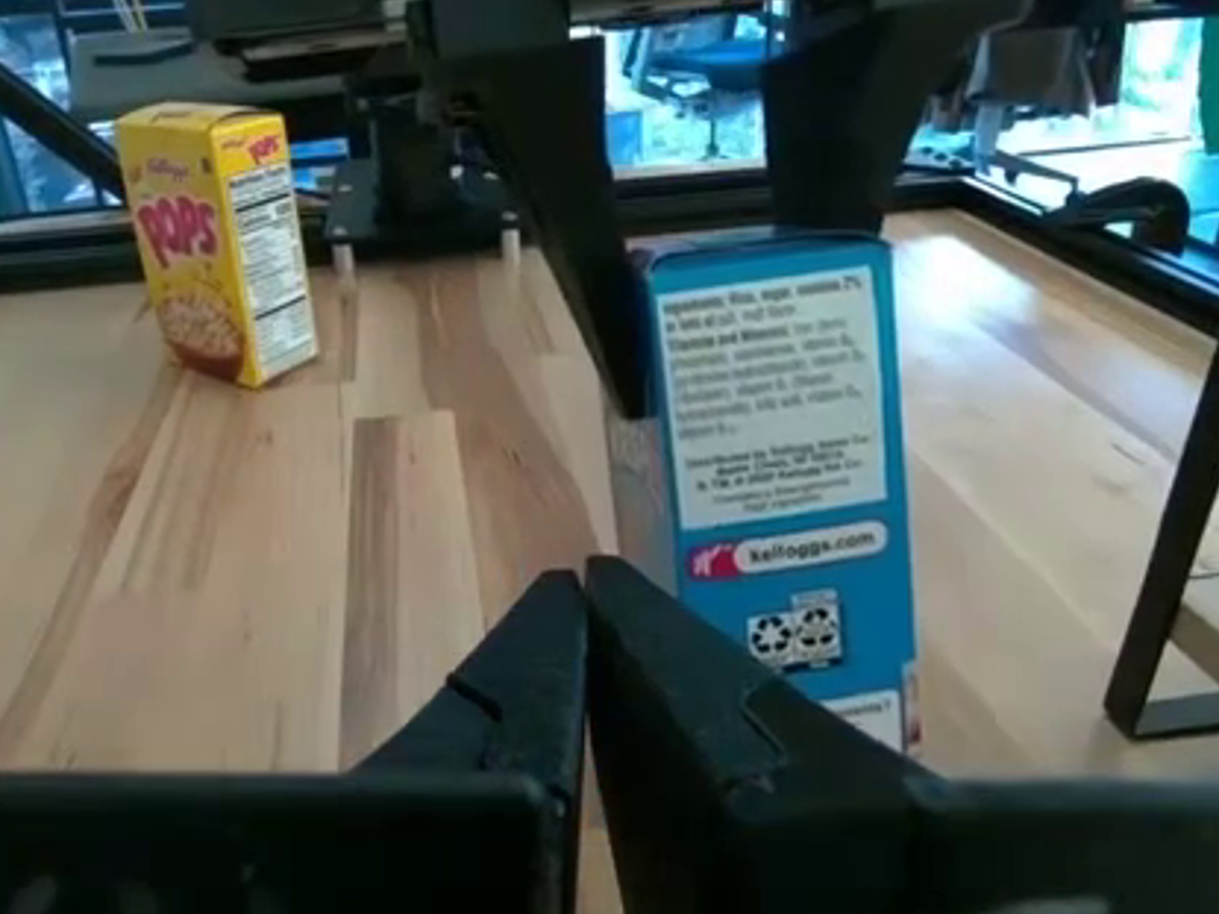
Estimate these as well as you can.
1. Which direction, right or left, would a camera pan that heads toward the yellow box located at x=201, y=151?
left
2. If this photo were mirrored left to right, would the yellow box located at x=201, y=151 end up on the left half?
no
